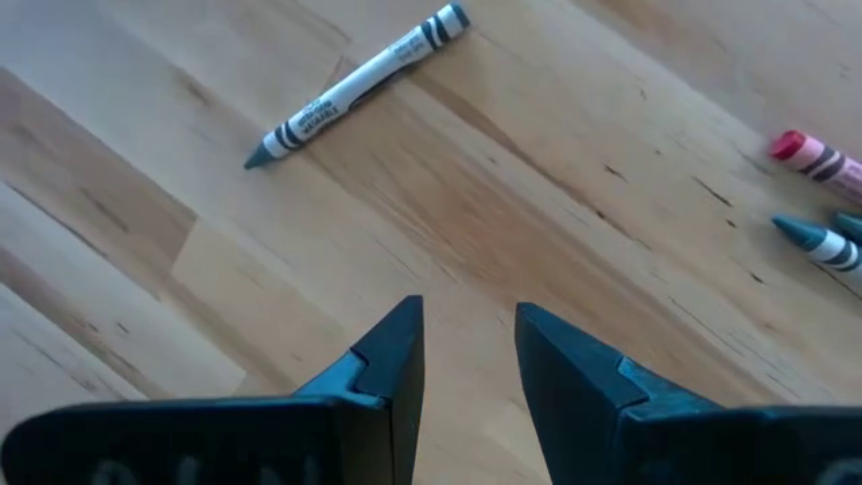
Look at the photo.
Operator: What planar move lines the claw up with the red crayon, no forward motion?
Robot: 90 mm to the right, then 38 mm up
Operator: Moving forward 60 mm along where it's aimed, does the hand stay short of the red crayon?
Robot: no
